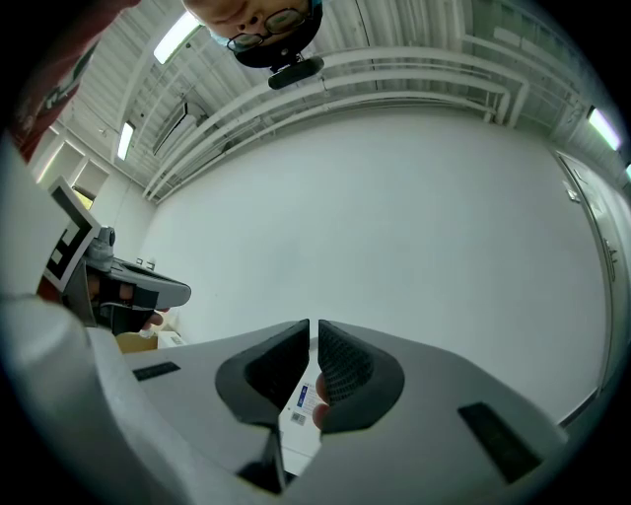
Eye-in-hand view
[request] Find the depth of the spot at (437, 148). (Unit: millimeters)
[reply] Roughly 637 millimeters from the viewpoint.
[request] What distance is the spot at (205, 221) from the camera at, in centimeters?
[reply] I'd estimate 115.0 centimeters.
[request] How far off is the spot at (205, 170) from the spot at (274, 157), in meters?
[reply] Just about 1.382 meters.
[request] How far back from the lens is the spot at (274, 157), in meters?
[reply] Approximately 1.130 meters.
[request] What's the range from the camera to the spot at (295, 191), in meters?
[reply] Close to 0.858 meters.
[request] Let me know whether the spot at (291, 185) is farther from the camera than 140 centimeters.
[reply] no
